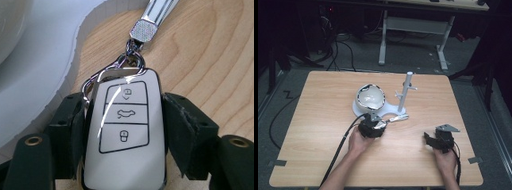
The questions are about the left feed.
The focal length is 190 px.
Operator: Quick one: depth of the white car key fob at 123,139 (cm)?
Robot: 8.2 cm
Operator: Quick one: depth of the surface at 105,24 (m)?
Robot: 0.149 m
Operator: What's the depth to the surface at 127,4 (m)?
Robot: 0.152 m
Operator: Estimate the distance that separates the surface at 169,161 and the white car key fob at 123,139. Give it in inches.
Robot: 1.0 in
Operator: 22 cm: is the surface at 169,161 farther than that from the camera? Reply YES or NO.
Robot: NO
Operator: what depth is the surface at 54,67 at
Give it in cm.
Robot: 11.0 cm
